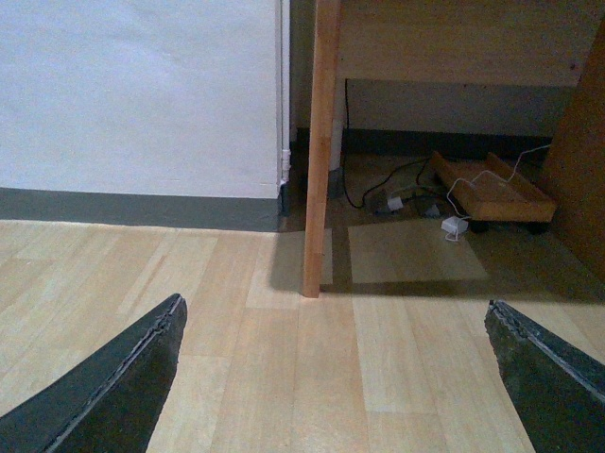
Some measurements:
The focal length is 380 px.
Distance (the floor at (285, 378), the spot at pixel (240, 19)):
0.75 m
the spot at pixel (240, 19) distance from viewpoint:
0.81 m
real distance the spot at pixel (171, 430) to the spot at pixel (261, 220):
0.58 m
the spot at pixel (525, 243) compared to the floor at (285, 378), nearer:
the floor at (285, 378)
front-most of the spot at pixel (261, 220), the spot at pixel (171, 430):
the spot at pixel (171, 430)
